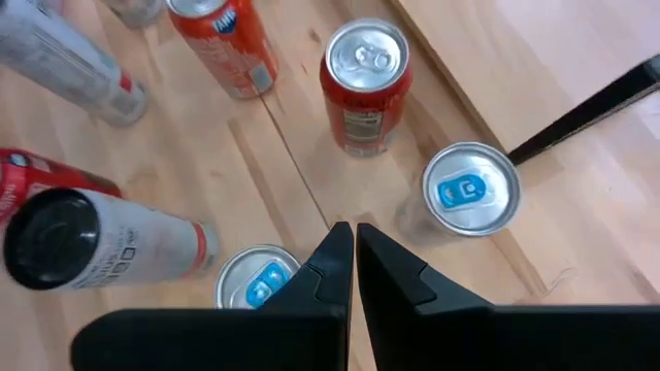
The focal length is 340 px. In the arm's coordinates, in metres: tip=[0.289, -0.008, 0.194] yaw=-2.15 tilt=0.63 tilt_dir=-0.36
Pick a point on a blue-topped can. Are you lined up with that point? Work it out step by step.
Blue-topped can: pixel (466, 202)
Spot straight below the gripper: (374, 259)
Offset right in the image ≈ 0.052 m
Offset up in the image ≈ 0.025 m
Image right, in the arm's axes = (cos(yaw), sin(yaw)) = (cos(-2.15), sin(-2.15)) = (-0.547, -0.837)
Image up, in the arm's axes = (-sin(yaw), cos(yaw)) = (0.837, -0.547)
Move = offset right · image right + offset up · image up = 0.052 · (-0.547, -0.837) + 0.025 · (0.837, -0.547) = (-0.008, -0.057) m
Target = tip + move = (0.289, -0.008) + (-0.008, -0.057) = (0.281, -0.065) m
Length of the move = √((-0.008)² + (-0.057)²) = 0.058 m
Lined up (within 0.02 m)? 0.058 ≥ 0.02, so no
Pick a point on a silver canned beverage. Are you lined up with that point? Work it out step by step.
Silver canned beverage: pixel (48, 53)
Spot straight below the gripper: (374, 259)
Offset right in the image ≈ -0.240 m
Offset up in the image ≈ 0.150 m
Image right, in the arm's axes = (cos(yaw), sin(yaw)) = (cos(-2.15), sin(-2.15)) = (-0.547, -0.837)
Image up, in the arm's axes = (-sin(yaw), cos(yaw)) = (0.837, -0.547)
Move = offset right · image right + offset up · image up = -0.240 · (-0.547, -0.837) + 0.150 · (0.837, -0.547) = (0.257, 0.119) m
Target = tip + move = (0.289, -0.008) + (0.257, 0.119) = (0.546, 0.111) m
Length of the move = √(0.257² + 0.119²) = 0.283 m
Lined up (within 0.02 m)? 0.283 ≥ 0.02, so no
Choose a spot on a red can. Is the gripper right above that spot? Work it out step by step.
Red can: pixel (365, 68)
Spot straight below the gripper: (374, 259)
Offset right in the image ≈ 0.000 m
Offset up in the image ≈ 0.116 m
Image right, in the arm's axes = (cos(yaw), sin(yaw)) = (cos(-2.15), sin(-2.15)) = (-0.547, -0.837)
Image up, in the arm's axes = (-sin(yaw), cos(yaw)) = (0.837, -0.547)
Move = offset right · image right + offset up · image up = 0.000 · (-0.547, -0.837) + 0.116 · (0.837, -0.547) = (0.097, -0.063) m
Target = tip + move = (0.289, -0.008) + (0.097, -0.063) = (0.386, -0.071) m
Length of the move = √(0.097² + (-0.063)²) = 0.116 m
Lined up (within 0.02 m)? 0.116 ≥ 0.02, so no
